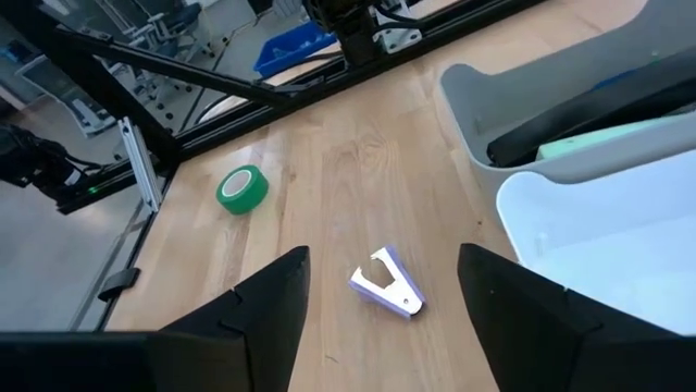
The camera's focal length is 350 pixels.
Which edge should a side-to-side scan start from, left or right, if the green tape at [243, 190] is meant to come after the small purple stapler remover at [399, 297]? right
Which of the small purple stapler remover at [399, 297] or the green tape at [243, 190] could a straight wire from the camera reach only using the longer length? the green tape
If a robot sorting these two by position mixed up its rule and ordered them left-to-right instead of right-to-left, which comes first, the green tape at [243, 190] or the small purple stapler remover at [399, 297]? the green tape
